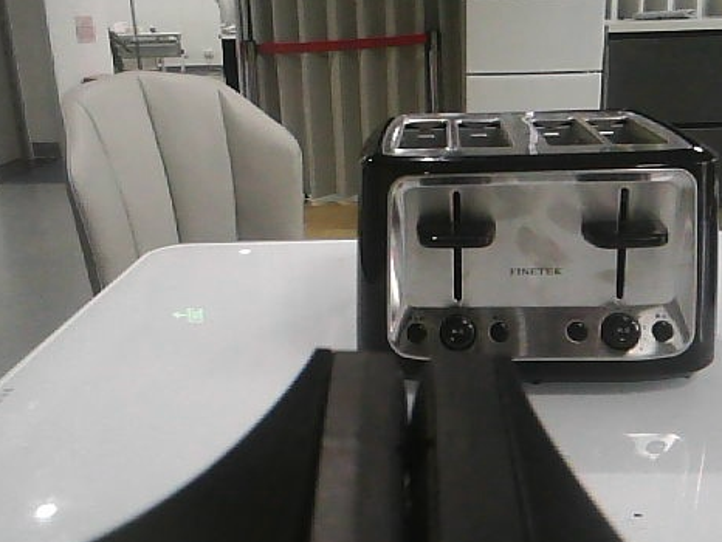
Need the closer of the surface at (189, 251) and the surface at (257, 377) to the camera.
Answer: surface at (257, 377)
What depth would a depth sensor at the camera report for the surface at (583, 186), in cm? Just the number.
Answer: 51.4
Find the depth of the surface at (446, 381). Report lengths in cm. Just the number.
Answer: 10.8
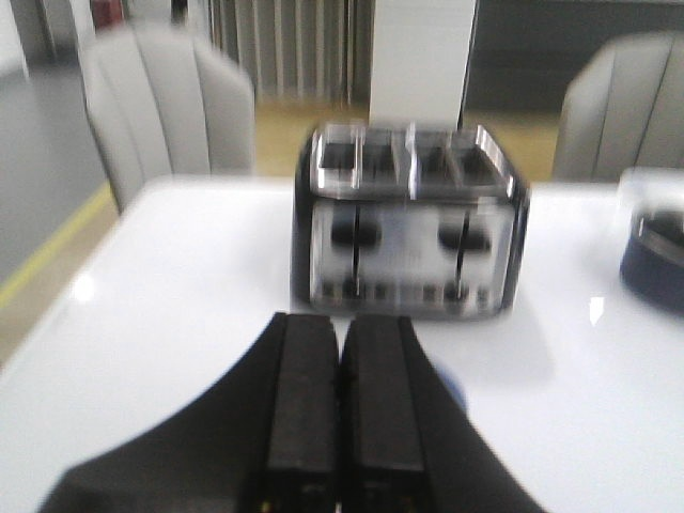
Need the closer of the surface at (447, 254) and the surface at (655, 59) to the camera.
Answer: surface at (447, 254)
What depth would a depth sensor at the camera report for the surface at (446, 362), in cm? Just the number.
Answer: 57.2
Find the depth of the surface at (12, 368). Report lengths in cm. Just the number.
Answer: 56.0
